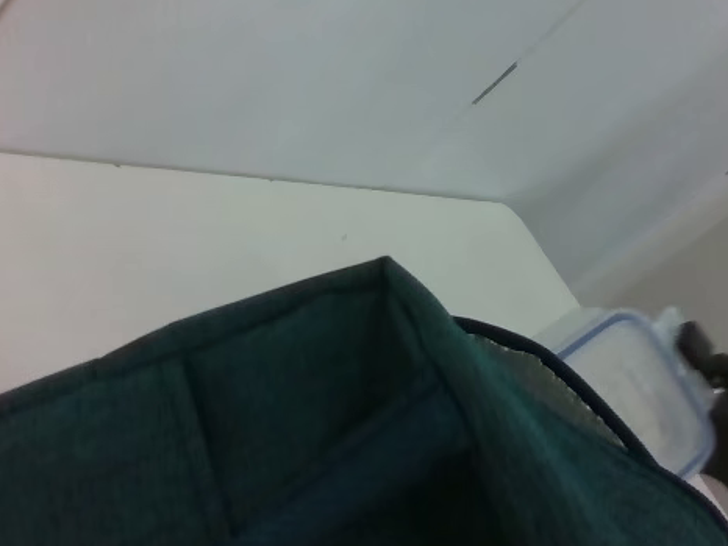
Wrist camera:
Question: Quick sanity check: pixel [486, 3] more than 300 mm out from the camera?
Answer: Yes

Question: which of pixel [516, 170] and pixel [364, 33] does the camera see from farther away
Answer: Pixel [516, 170]

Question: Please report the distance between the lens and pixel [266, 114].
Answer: 552 mm

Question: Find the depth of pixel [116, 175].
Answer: 516 mm

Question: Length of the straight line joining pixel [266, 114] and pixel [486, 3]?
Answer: 146 mm

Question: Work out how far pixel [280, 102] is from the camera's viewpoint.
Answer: 547 mm

